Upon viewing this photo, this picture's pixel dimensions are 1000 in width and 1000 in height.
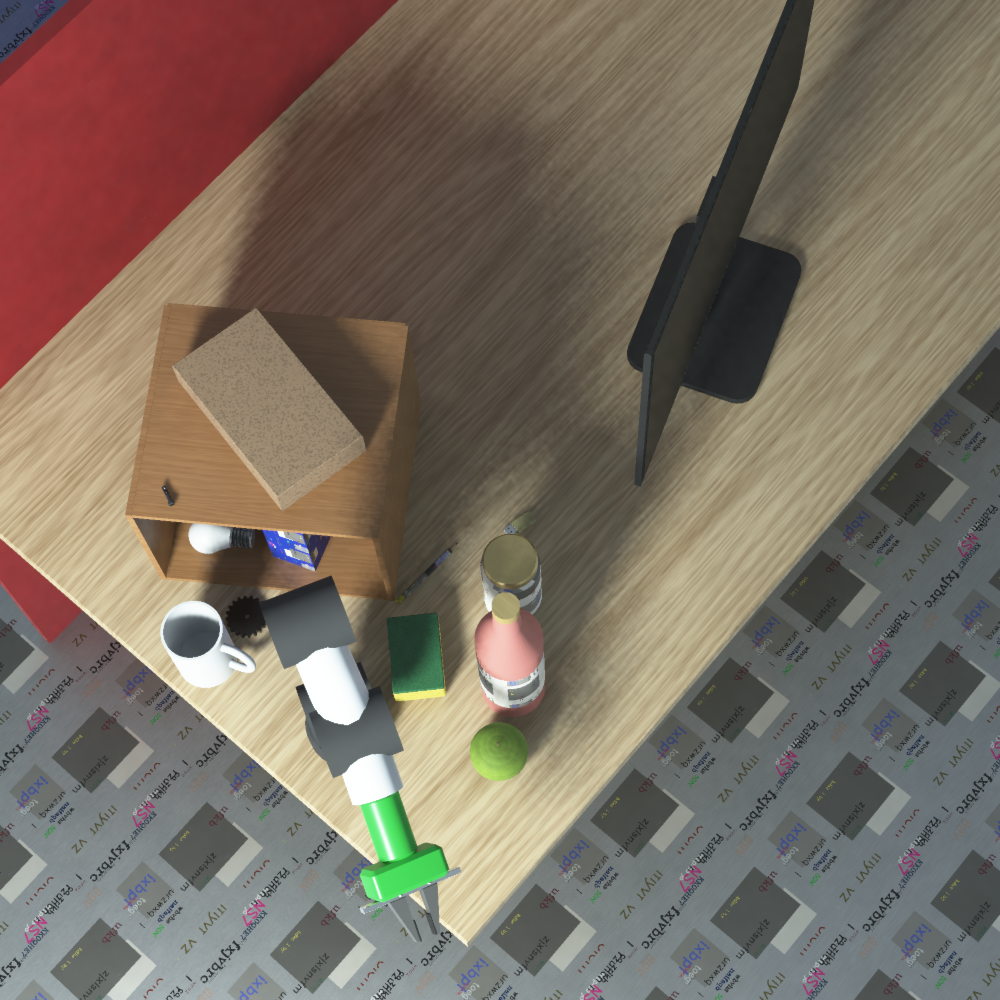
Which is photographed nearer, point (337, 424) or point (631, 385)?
point (337, 424)

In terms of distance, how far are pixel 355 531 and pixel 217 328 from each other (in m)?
0.30

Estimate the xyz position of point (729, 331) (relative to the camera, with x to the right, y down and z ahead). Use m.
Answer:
(0.287, -0.211, 2.604)

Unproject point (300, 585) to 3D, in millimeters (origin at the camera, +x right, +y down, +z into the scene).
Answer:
(-240, 103, 2504)

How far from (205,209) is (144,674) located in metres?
0.85

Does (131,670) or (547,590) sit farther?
(131,670)

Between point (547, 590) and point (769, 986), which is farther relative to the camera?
point (769, 986)

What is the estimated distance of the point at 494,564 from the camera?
2.37 metres

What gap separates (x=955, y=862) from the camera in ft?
10.11

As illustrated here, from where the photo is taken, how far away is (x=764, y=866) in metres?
3.09

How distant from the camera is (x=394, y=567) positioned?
8.099 feet

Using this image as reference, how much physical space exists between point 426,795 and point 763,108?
2.860 feet

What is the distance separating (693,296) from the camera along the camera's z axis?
228.6cm

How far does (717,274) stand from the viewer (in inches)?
96.58

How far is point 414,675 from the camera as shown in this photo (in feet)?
7.96

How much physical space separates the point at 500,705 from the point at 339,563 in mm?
274

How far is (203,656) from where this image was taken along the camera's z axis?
236.6 centimetres
